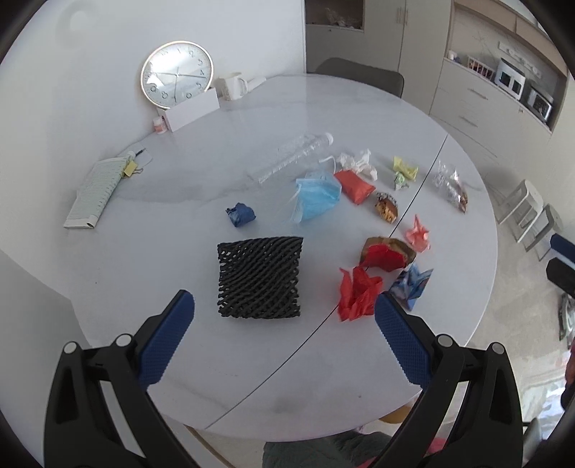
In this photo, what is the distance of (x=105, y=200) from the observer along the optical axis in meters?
0.431

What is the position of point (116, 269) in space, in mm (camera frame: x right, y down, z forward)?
(-324, 65, 341)

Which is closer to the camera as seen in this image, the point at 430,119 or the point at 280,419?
the point at 280,419

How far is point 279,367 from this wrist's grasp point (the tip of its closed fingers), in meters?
0.185

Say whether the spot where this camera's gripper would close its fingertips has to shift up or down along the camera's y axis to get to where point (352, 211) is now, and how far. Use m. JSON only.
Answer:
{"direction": "up", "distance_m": 0.078}

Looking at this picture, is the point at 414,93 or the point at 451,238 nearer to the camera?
the point at 451,238

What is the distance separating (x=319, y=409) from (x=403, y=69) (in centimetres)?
229.6

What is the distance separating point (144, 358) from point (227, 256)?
25.7 cm

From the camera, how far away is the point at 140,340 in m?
0.068

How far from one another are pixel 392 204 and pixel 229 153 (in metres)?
0.379

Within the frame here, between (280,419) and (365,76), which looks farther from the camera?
(365,76)

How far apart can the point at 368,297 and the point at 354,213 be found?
0.171 m

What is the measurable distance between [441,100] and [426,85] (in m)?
0.188

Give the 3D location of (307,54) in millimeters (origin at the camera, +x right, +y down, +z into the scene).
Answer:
(271, -2010, 1869)

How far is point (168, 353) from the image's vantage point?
80mm

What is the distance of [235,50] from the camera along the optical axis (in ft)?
2.100

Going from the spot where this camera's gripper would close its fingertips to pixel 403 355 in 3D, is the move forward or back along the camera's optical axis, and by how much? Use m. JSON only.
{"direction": "back", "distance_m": 0.053}

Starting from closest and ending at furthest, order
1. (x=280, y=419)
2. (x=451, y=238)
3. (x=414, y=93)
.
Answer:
(x=280, y=419) → (x=451, y=238) → (x=414, y=93)

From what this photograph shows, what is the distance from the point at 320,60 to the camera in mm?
1847

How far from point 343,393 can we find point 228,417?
0.506 ft

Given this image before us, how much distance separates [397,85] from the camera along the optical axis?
71.0 cm

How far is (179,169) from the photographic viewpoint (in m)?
0.483

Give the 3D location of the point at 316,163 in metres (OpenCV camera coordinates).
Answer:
(0.071, -0.154, 0.460)

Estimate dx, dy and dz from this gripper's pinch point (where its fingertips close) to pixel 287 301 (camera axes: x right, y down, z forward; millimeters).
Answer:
(6, 50, 148)

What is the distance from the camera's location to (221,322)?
0.290m

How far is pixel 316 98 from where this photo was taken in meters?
0.671

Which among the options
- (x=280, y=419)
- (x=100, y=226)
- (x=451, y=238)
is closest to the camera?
(x=280, y=419)
